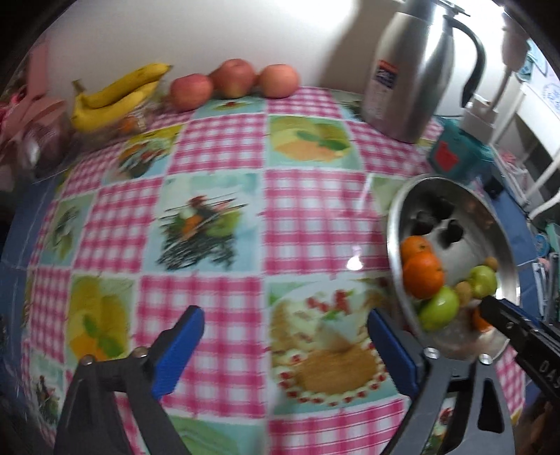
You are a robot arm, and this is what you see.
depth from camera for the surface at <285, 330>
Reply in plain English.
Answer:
Along the camera's viewing axis, the surface at <285, 330> is 6.5 in out.
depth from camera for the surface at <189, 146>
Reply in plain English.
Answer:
Along the camera's viewing axis, the surface at <189, 146> is 9.8 in out.
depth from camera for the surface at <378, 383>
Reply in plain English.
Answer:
Along the camera's viewing axis, the surface at <378, 383> is 5.7 in out.
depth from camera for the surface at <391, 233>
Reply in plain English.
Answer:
Along the camera's viewing axis, the surface at <391, 233> is 6.7 in out.
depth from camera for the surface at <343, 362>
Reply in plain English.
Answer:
Along the camera's viewing axis, the surface at <343, 362> is 6.1 in out.
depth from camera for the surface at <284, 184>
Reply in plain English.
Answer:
Along the camera's viewing axis, the surface at <284, 184> is 8.9 in out.
